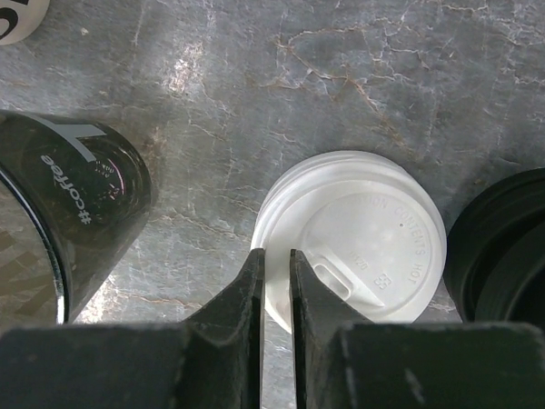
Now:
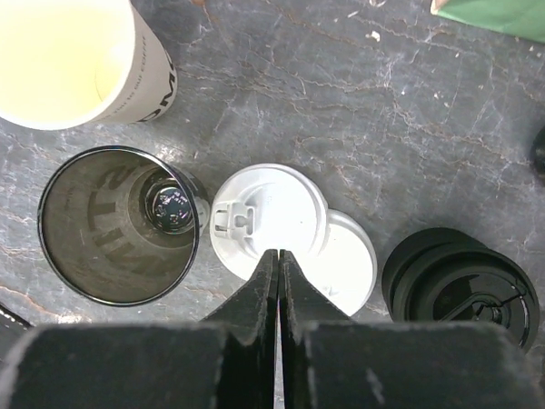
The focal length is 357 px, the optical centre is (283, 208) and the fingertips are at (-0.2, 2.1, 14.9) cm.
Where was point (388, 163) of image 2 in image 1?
[448, 63]
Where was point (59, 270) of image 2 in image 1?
out of view
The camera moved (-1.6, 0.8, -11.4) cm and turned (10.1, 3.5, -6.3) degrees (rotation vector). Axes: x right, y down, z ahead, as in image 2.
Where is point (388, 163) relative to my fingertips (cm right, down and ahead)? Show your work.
Match in image 1: (448, 63)
Lens distortion: small
Corrected for the turn = (448, 63) rotated by (-10.1, -3.5, 6.3) degrees = (425, 151)
Disparity in x = 425 - 388 = 37 px
Pixels from centre = 425 - 283 = 142 px
Depth = (focal length * move right - pixels from centre * move ahead) / disparity = (357 * (-1.6) - 142 * (-11.4)) / 37 = (-571.2 - (-1618.8)) / 37 = 1047.6 / 37 = 28.3 cm
Right of the camera = (x - centre x) * depth / focal length = (388 - 283) * 28.3 / 357 = 8.3 cm
Down from the camera = (y - centre y) * depth / focal length = (163 - 208) * 28.3 / 357 = -3.6 cm
From the fingertips = (right, down, depth) - fingertips = (8.3, -3.6, 28.3) - (-0.2, 2.1, 14.9) = (8.5, -5.7, 13.4) cm
Between the fingers? no
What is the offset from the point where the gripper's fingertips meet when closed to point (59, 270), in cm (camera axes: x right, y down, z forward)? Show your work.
Match in image 1: out of view, so can't triangulate
Estimated depth ~ 19.4 cm
Right of the camera = (x - centre x) * depth / focal length = (59 - 283) * 19.4 / 357 = -12.2 cm
Down from the camera = (y - centre y) * depth / focal length = (270 - 208) * 19.4 / 357 = 3.4 cm
From the fingertips = (right, down, depth) - fingertips = (-12.2, 3.4, 19.4) - (-0.2, 2.1, 14.9) = (-12.0, 1.3, 4.5) cm
Between the fingers? no
